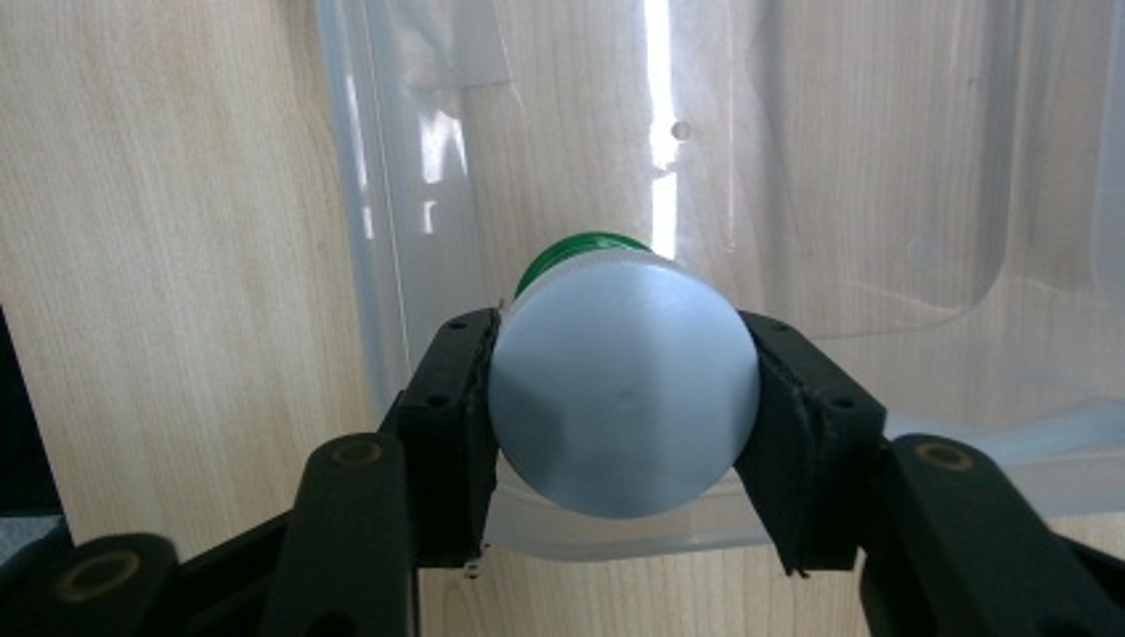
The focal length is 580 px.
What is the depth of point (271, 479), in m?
0.205
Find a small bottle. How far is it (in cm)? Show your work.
Pixel: (622, 372)
Endpoints: (504, 318), (736, 453)
Apparent size = √((736 - 504)² + (453 - 318)²) = 268 px
Actual size ≈ 4.1 cm
Depth = focal length × actual size / apparent size = 580 × 4.1 / 268 = 8.9 cm
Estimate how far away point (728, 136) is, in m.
0.186
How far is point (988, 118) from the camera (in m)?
0.187
